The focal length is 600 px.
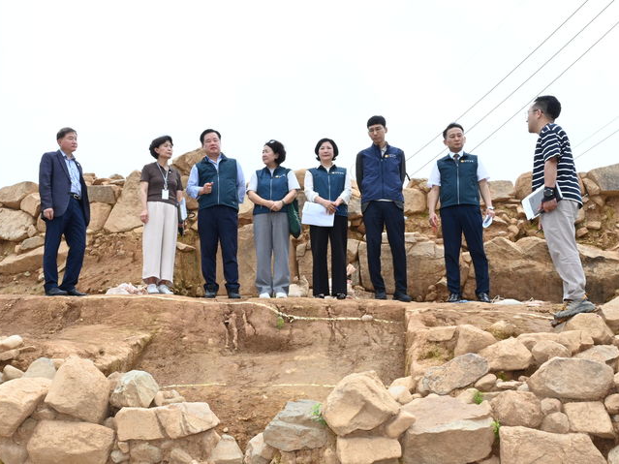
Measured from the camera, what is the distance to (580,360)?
10.4 ft

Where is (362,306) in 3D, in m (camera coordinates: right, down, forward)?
(0.44, 0.62, 4.95)

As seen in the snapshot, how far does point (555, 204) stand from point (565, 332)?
946 mm

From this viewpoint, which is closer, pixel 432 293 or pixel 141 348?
pixel 141 348

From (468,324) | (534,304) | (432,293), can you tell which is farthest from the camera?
(432,293)

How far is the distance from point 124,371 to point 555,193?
3171 millimetres

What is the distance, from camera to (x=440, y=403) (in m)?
3.17

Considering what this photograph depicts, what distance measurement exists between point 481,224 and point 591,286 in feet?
6.56

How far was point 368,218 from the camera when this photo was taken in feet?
18.6

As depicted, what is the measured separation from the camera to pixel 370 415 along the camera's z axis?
2.94 meters

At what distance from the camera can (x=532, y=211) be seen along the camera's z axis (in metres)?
4.26

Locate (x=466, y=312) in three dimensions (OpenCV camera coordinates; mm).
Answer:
(1215, 622, 4613)

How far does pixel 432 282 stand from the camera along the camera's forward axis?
7.14 m

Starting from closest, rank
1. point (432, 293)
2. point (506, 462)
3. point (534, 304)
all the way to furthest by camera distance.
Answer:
1. point (506, 462)
2. point (534, 304)
3. point (432, 293)

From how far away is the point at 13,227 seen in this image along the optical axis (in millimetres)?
8699

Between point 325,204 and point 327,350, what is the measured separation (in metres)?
1.55

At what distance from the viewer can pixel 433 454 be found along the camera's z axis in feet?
9.67

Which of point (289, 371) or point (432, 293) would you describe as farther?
point (432, 293)

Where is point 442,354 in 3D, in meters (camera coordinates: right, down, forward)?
(0.86, 0.79, 3.85)

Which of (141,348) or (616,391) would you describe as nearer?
(616,391)

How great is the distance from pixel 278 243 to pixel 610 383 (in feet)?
10.8

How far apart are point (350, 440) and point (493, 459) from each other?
0.73 m

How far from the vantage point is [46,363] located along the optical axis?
3.57m
